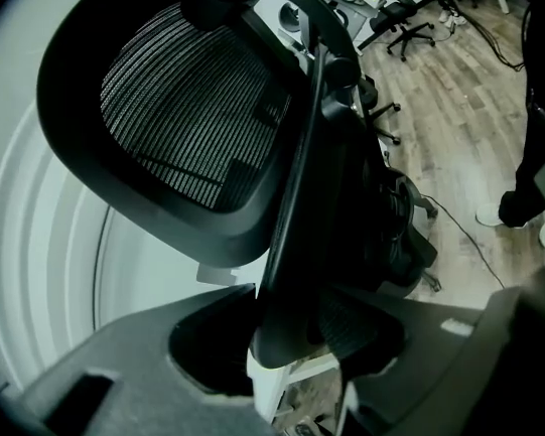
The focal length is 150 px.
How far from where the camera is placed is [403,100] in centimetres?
85.7

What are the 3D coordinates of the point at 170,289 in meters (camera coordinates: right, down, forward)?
(-0.764, 0.540, 0.978)

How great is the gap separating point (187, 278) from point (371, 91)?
1895 millimetres

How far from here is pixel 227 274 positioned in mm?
884

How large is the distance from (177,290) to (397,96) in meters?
2.51

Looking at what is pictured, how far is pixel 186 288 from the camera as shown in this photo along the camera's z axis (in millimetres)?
1030

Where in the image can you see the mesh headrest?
(186,107)

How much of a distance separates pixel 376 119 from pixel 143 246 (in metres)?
2.26

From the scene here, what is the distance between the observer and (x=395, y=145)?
92.3 centimetres

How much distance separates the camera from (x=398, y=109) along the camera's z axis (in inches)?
35.02

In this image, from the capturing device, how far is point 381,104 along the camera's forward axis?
1.08 metres

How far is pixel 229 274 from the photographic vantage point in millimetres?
891

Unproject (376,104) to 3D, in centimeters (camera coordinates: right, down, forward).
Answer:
(73.5, -81.2, 78.8)

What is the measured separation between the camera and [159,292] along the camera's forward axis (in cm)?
93.9
